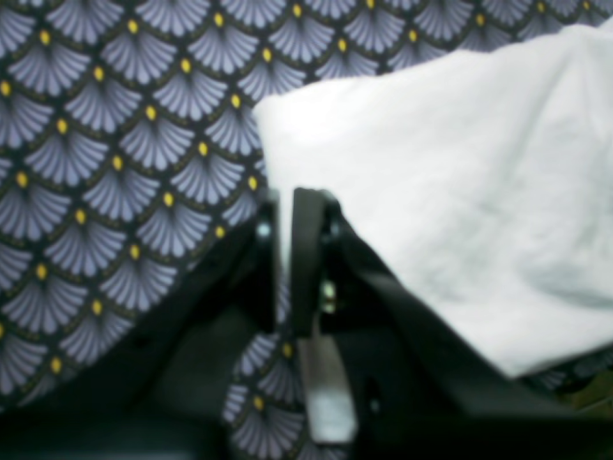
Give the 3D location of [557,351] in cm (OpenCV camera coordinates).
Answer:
(10.5, 5.1, 14.8)

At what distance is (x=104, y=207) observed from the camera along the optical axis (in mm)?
145

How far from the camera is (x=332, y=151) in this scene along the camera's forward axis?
13.1 centimetres

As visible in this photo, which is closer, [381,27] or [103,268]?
[103,268]

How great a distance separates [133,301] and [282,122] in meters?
0.10

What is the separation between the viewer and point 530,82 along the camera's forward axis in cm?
14.4

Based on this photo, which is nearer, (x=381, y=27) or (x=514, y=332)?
(x=514, y=332)

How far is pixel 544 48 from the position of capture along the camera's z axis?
148 millimetres

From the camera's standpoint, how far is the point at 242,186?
0.16 m

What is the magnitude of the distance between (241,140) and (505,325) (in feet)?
0.45

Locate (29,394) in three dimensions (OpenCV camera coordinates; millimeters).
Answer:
(-115, 68, 136)

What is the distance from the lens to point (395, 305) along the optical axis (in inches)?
2.83

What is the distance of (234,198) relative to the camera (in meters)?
0.16

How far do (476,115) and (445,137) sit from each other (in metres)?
0.02

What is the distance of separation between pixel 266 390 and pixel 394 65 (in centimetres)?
16.8

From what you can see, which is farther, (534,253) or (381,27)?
(381,27)

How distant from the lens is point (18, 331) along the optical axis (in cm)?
13.7

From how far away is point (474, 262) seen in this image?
0.461 ft

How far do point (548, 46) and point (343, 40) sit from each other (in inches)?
3.43

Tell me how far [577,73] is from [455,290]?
4.25 inches

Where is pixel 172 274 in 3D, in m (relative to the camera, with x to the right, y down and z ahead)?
(-0.059, 0.019, 0.148)
